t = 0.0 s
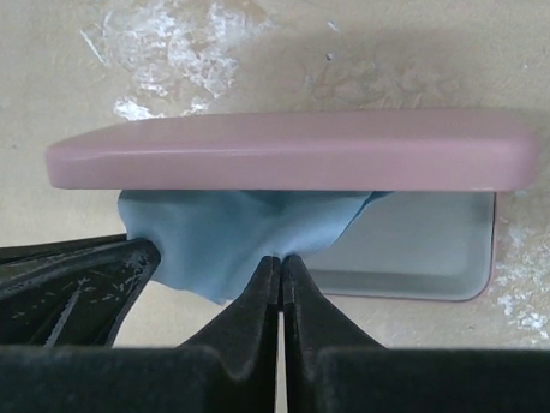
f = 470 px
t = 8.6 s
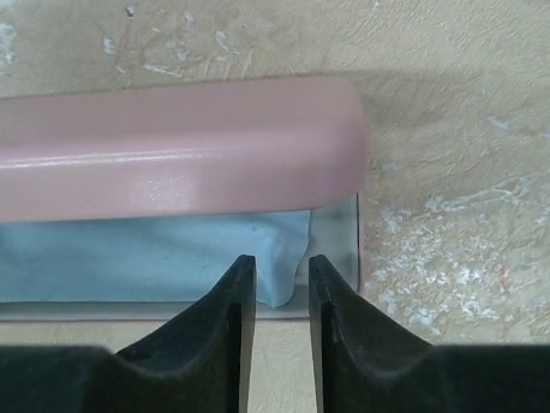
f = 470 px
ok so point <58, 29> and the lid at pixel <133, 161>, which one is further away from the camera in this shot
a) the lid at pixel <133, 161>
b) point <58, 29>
b
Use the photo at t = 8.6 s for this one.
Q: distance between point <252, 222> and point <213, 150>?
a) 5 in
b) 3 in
b
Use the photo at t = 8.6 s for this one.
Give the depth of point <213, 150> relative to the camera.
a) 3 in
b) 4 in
b
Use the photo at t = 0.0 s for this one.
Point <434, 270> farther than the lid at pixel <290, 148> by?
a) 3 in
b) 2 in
a
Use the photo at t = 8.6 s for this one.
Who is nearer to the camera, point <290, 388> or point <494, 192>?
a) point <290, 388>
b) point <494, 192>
b
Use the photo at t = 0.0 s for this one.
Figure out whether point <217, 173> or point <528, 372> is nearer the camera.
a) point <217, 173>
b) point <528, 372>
b
